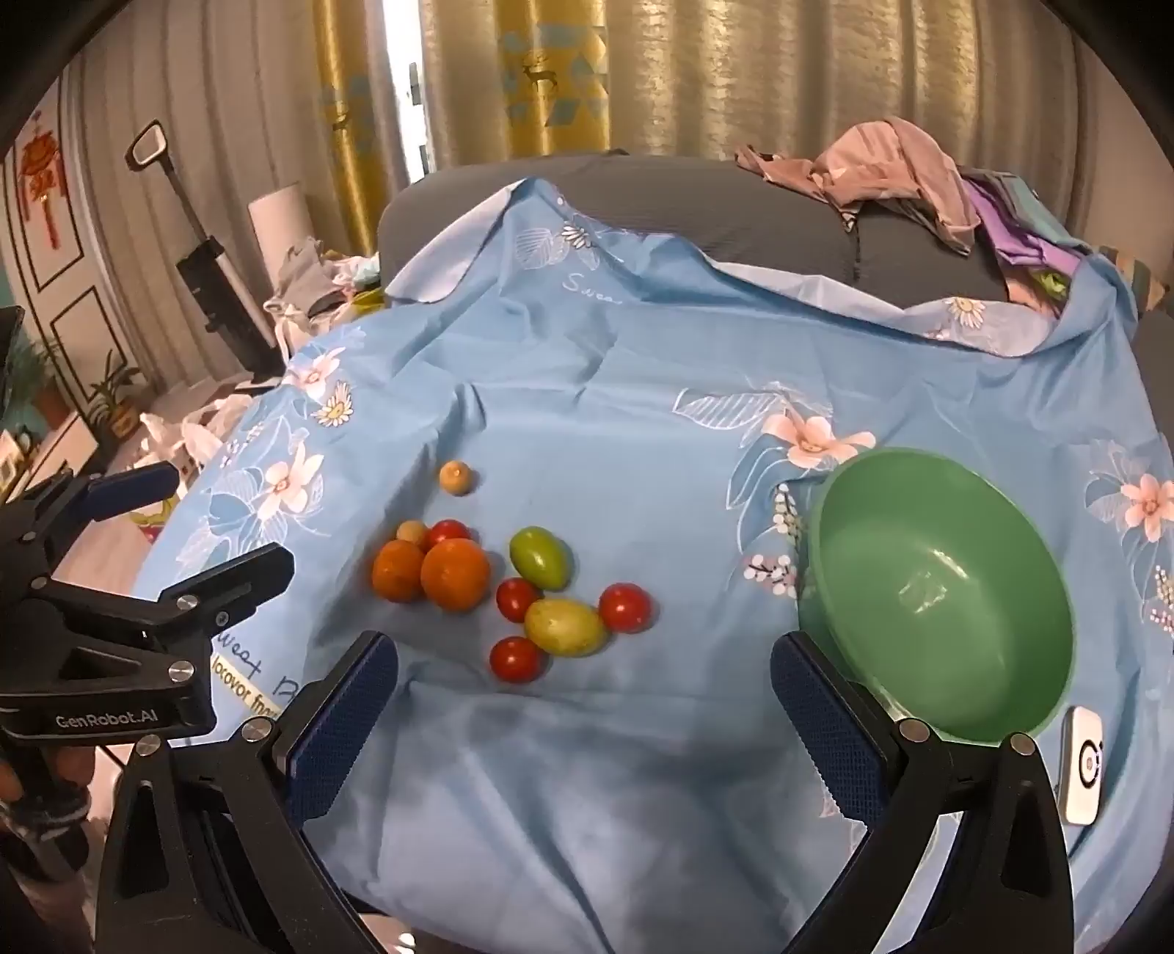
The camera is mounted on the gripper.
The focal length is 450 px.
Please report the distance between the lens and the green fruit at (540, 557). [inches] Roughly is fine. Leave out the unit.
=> 11
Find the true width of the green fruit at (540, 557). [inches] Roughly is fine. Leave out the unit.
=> 2
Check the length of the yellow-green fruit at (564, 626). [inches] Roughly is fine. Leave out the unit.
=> 2
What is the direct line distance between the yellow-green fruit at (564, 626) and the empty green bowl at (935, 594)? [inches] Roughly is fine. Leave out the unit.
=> 10
